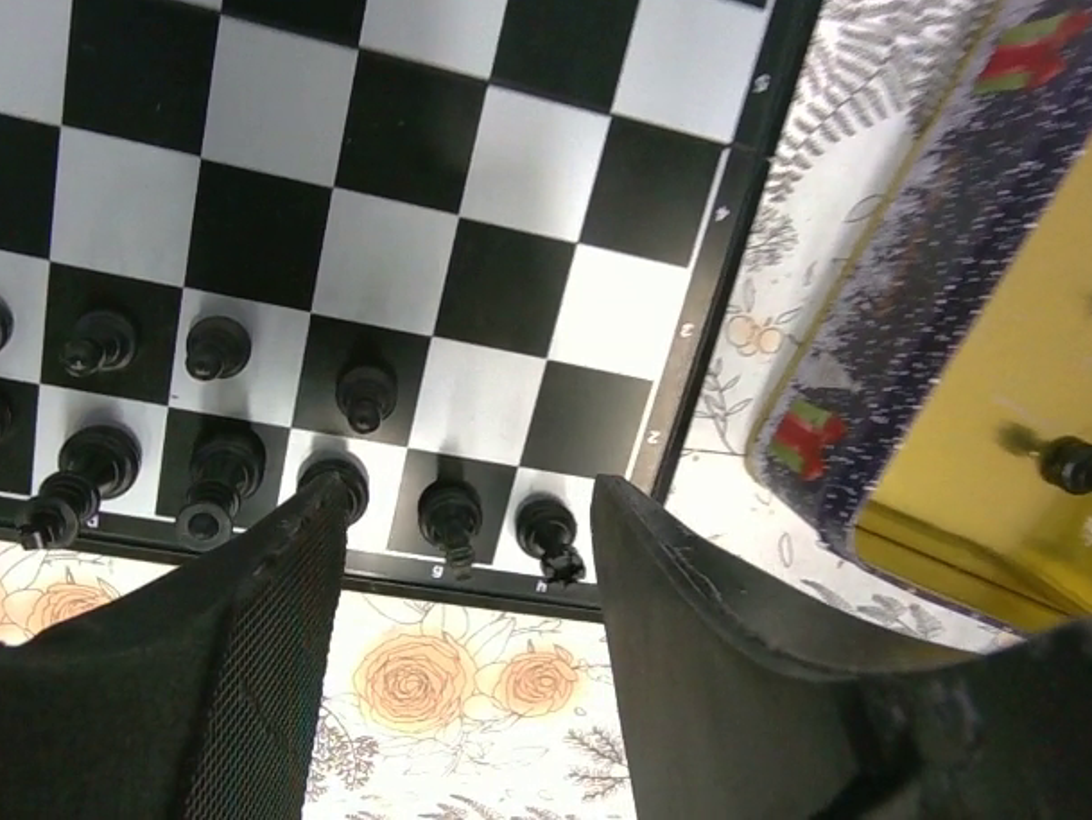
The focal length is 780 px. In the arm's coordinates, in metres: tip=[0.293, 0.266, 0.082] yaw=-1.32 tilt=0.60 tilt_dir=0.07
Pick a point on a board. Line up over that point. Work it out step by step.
Board: pixel (413, 157)
Spot straight below the gripper: (447, 401)
Offset right in the image: about -0.008 m
Offset up in the image: about 0.063 m
Image right, in the arm's axes = (cos(yaw), sin(yaw)) = (cos(-1.32), sin(-1.32)) = (0.248, -0.969)
Image up, in the arm's axes = (-sin(yaw), cos(yaw)) = (0.969, 0.248)
Move = offset right * image right + offset up * image up = -0.008 * (0.248, -0.969) + 0.063 * (0.969, 0.248) = (0.059, 0.023) m
New position = tip + move = (0.293, 0.266) + (0.059, 0.023) = (0.352, 0.289) m
Distance to move = sqrt(0.059^2 + 0.023^2) = 0.063 m
Lined up before moving (within 0.02 m)? 0.063 >= 0.02, so no
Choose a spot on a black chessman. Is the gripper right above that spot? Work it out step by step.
Black chessman: pixel (95, 474)
Spot straight below the gripper: (447, 401)
Offset right in the image: about -0.087 m
Offset up in the image: about -0.010 m
Image right, in the arm's axes = (cos(yaw), sin(yaw)) = (cos(-1.32), sin(-1.32)) = (0.248, -0.969)
Image up, in the arm's axes = (-sin(yaw), cos(yaw)) = (0.969, 0.248)
Move = offset right * image right + offset up * image up = -0.087 * (0.248, -0.969) + (-0.010) * (0.969, 0.248) = (-0.031, 0.082) m
New position = tip + move = (0.293, 0.266) + (-0.031, 0.082) = (0.262, 0.348) m
Distance to move = sqrt((-0.031)^2 + 0.082^2) = 0.088 m
Lined up (within 0.02 m)? 0.088 >= 0.02, so no
